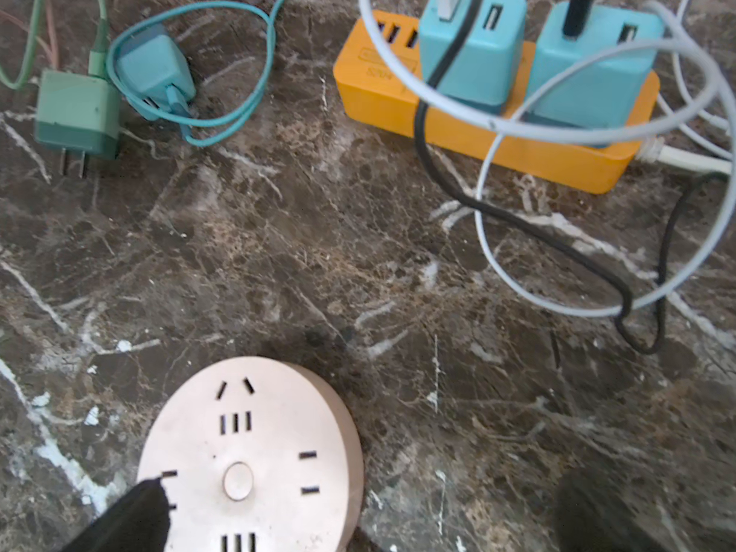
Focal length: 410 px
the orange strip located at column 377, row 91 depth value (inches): 8.5
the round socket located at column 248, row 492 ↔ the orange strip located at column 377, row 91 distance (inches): 7.6
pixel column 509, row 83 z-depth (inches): 6.9
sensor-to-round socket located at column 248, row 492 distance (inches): 6.9
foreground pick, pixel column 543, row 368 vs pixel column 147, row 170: pixel column 543, row 368
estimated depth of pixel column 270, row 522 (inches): 6.7
